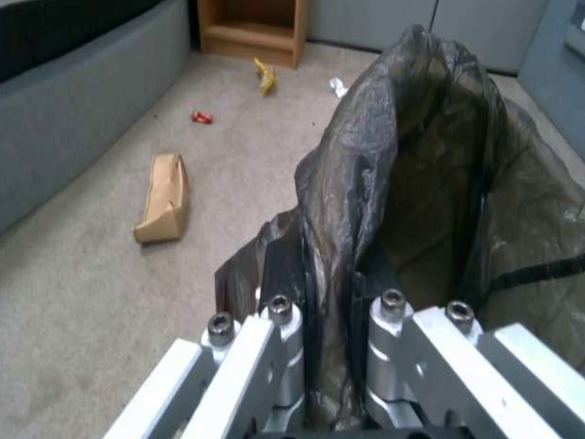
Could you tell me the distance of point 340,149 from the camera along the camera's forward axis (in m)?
0.118

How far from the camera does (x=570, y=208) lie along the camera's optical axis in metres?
0.144

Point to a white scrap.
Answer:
(337, 88)

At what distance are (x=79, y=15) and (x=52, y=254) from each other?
364 mm

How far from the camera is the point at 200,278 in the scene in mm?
519

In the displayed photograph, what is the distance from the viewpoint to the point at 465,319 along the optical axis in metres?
0.087

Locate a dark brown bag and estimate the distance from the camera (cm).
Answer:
[431, 184], 16.9 cm

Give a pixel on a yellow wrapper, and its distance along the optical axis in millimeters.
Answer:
(265, 73), 999 millimeters

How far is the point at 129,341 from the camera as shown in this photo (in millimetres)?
439

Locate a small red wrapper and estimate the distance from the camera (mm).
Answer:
[202,118], 874 mm

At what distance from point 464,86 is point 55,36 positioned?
705 mm

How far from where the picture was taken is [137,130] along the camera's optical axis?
2.645 ft

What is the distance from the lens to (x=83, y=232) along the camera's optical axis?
56.5 cm

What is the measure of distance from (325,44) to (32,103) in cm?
114.6

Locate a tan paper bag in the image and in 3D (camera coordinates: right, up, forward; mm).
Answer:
[162,199], at (-239, 28, 563)

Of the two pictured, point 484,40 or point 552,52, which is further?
point 484,40

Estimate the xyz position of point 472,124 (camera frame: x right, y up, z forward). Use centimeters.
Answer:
(9.1, 3.6, 15.4)

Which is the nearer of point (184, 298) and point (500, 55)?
point (184, 298)

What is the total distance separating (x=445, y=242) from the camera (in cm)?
18.2

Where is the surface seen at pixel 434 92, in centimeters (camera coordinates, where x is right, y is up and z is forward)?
(6.8, 4.6, 14.7)

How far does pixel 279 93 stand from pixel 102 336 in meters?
0.764

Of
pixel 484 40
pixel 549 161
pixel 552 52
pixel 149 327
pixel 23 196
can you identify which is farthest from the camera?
pixel 484 40
